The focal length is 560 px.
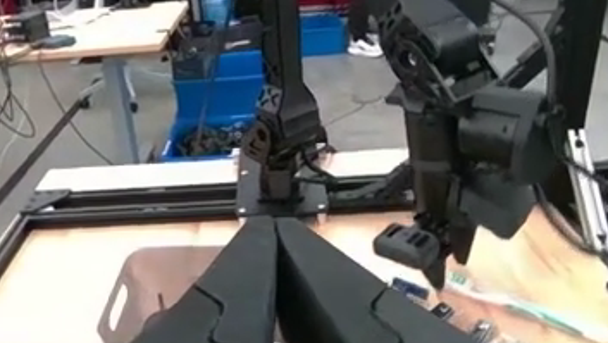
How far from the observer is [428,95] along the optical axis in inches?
20.05

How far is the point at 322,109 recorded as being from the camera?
331.8 cm

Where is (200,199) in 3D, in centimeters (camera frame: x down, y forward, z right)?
(4.0, 80.4, -15.2)

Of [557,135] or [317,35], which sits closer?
[557,135]

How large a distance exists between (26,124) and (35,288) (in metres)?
2.963

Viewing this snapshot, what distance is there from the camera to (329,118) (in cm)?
318.5

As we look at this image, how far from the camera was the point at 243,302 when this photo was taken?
0.232ft

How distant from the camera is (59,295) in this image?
632 millimetres

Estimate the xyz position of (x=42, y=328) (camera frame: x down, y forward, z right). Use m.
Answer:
(0.174, 0.587, -0.289)

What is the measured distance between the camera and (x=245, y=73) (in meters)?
2.584

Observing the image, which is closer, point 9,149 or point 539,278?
point 539,278

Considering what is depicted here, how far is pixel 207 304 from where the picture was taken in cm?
7.0

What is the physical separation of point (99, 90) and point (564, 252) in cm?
342.2

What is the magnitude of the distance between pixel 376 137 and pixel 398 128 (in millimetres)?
155

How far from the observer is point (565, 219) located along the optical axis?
2.456 ft

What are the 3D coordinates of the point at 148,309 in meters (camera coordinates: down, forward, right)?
(0.150, 0.596, -0.170)

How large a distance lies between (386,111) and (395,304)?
10.624 feet

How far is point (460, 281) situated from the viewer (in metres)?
0.647

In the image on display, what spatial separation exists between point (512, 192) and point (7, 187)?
8.809ft

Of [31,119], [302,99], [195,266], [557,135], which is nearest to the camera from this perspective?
[557,135]

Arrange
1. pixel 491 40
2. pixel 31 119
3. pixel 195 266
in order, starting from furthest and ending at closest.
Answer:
1. pixel 491 40
2. pixel 31 119
3. pixel 195 266

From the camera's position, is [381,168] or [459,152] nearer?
[459,152]

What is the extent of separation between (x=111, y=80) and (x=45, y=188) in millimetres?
1528
